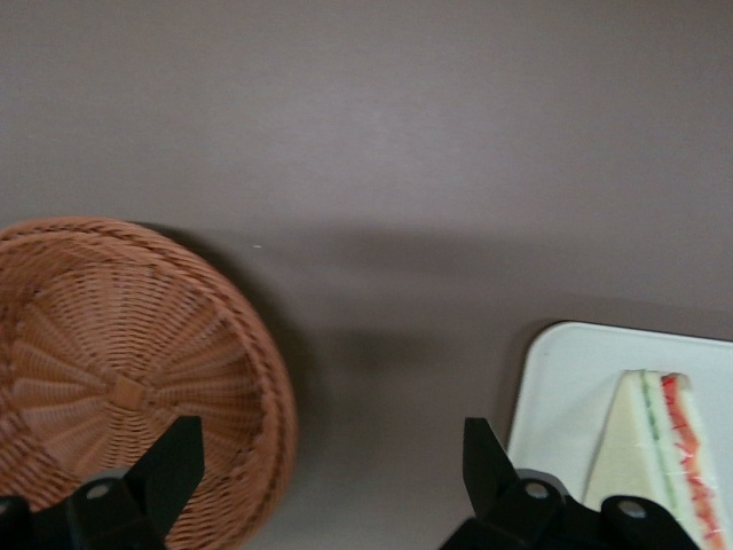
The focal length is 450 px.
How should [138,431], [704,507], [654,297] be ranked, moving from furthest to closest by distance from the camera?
[138,431] → [654,297] → [704,507]

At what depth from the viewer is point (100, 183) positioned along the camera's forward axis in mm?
350

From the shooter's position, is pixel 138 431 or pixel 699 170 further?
pixel 138 431

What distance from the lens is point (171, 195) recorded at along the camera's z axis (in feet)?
1.144

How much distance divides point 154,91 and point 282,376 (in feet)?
0.771

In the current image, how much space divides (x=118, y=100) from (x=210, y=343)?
0.199 m

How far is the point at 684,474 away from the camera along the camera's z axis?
11.99 inches

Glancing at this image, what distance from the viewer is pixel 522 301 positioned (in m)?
0.349

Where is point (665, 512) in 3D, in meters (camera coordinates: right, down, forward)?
(0.064, 0.050, 0.095)

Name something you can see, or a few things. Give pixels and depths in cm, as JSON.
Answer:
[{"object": "tray", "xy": [561, 391], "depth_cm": 35.8}, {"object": "sandwich", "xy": [657, 442], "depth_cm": 32.3}, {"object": "basket", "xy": [126, 367], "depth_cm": 36.6}]

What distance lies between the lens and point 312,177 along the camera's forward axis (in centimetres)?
34.0

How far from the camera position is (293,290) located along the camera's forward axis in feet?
1.174

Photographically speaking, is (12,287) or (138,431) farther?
(138,431)

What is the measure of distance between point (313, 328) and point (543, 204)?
0.667ft

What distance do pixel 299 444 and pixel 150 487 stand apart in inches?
11.27

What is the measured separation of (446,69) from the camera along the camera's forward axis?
31.9cm

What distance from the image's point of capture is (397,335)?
0.360 meters

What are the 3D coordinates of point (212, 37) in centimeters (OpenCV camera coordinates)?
(-11.5, -17.9, 32.4)
